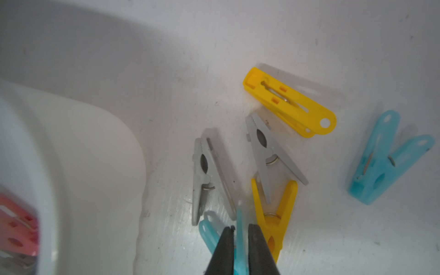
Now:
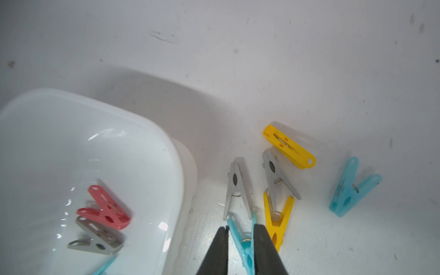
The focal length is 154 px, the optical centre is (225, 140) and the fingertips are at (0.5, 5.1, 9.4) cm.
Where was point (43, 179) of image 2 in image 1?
out of view
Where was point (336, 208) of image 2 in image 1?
[362, 193]
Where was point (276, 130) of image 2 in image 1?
[265, 76]
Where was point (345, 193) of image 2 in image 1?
[377, 169]
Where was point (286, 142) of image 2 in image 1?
[283, 95]
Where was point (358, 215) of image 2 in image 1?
[389, 196]
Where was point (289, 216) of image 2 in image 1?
[291, 210]
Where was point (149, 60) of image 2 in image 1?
out of view
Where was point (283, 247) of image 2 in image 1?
[283, 250]
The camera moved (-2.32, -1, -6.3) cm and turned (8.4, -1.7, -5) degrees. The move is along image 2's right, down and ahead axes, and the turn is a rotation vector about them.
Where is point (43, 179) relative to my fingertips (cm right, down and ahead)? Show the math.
Match in image 1: out of view, so can't triangulate
Depth by eye ~ 16.4 cm
Right of the camera ~ -19.4 cm
Down from the camera ~ 3.8 cm
From the fingertips = (right, down, depth) - fingertips = (-19.4, 3.8, 16.4) - (0.5, 5.1, 9.4) = (-19.9, -1.3, 7.0) cm
Between the fingers? no
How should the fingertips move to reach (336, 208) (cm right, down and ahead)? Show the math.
Match in image 1: (362, 193)
Lens distortion: small
Corrected for the turn = (362, 193) rotated by (-8.4, 1.7, 5) degrees = (374, 235)
Disparity in x = 374 - 336 = 38 px
Pixels from centre = 374 - 225 = 149 px
Depth = (focal length * move right - pixels from centre * move ahead) / disparity = (154 * (-2.32) - 149 * (-6.3)) / 38 = (-357.28 - (-938.7)) / 38 = 581.42 / 38 = 15.3 cm
Right of the camera ~ 11.1 cm
Down from the camera ~ 6.3 cm
From the fingertips = (right, down, depth) - fingertips = (11.1, 6.3, 15.3) - (0.5, 5.1, 9.4) = (10.6, 1.2, 5.9) cm
Between the fingers? no
